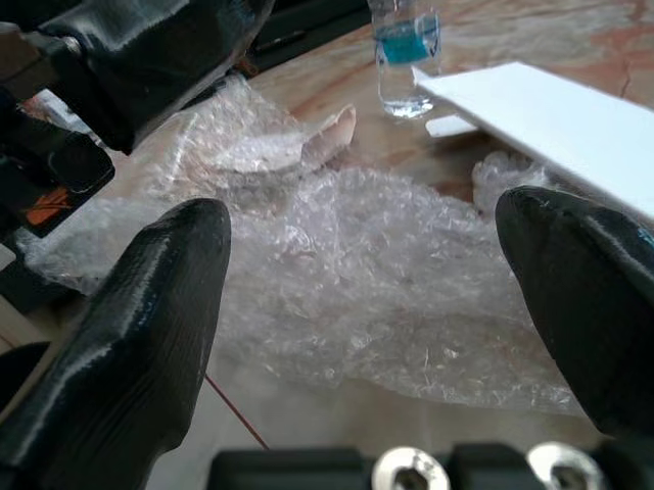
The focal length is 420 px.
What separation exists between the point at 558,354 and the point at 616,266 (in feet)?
0.078

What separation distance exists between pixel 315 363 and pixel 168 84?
0.108 meters

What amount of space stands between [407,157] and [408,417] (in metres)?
0.190

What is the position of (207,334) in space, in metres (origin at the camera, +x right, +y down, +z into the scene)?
(-0.022, 0.017, 0.077)

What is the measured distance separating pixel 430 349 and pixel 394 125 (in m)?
0.231

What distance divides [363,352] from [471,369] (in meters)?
0.036

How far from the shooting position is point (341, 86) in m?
0.458

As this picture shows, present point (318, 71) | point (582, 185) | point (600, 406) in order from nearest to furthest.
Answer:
point (600, 406) < point (582, 185) < point (318, 71)

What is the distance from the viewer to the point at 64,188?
0.269ft

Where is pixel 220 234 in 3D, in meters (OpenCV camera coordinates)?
(-0.023, -0.002, 0.089)

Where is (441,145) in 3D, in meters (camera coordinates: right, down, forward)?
(0.078, -0.065, 0.279)

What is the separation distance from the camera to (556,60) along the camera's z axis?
1.157 ft

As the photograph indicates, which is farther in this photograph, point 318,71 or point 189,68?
point 318,71

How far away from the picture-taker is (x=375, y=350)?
0.470 ft

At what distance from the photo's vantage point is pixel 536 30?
43.9 cm

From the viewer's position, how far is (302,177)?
0.797 feet

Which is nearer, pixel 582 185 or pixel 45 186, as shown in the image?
pixel 45 186

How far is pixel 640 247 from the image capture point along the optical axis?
0.062 m

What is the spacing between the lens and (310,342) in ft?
0.510

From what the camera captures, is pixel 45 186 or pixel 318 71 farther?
pixel 318 71

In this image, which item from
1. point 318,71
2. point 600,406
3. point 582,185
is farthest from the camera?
point 318,71

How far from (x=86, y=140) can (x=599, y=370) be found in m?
0.099

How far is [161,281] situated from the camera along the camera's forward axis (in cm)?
6.0
